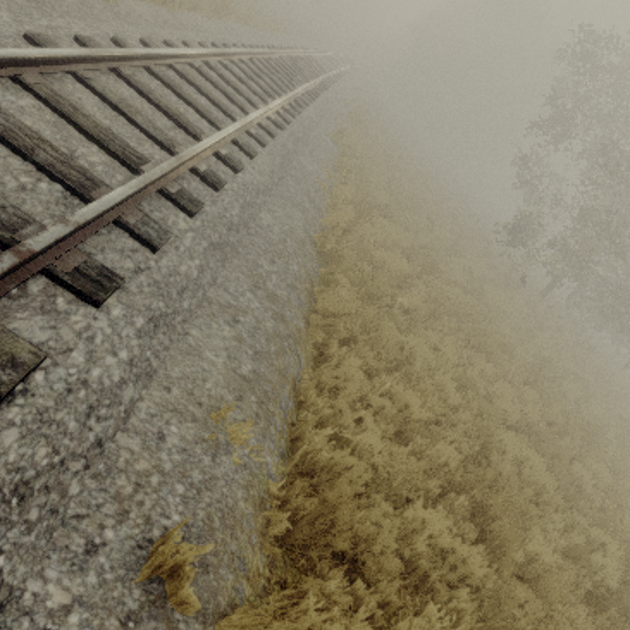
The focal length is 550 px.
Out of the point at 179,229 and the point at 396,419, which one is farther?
the point at 396,419

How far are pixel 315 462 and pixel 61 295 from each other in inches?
99.8

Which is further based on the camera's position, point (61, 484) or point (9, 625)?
point (61, 484)

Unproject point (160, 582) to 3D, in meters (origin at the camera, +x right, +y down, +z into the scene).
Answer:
(-0.82, 1.43, 2.81)

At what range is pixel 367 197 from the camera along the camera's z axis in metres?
16.5

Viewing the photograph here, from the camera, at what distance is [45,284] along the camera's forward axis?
389 centimetres

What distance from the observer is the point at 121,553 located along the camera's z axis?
2.81 m

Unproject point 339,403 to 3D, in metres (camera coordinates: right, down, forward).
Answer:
(0.28, 0.98, 5.87)

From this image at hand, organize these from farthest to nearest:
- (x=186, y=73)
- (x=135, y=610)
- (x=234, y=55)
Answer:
(x=234, y=55) > (x=186, y=73) > (x=135, y=610)

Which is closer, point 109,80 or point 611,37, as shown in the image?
point 109,80

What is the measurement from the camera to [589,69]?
78.9 feet

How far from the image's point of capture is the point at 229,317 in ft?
18.0

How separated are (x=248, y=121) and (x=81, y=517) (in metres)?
8.67

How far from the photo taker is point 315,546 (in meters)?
4.29

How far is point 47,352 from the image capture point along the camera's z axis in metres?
3.41

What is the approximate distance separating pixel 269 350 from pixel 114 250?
1650mm

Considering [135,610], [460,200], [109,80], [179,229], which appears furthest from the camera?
[460,200]

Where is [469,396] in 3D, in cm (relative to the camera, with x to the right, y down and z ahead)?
(269, 144, 930)

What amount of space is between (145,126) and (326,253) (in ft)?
12.6

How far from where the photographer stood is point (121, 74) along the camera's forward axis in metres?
8.14
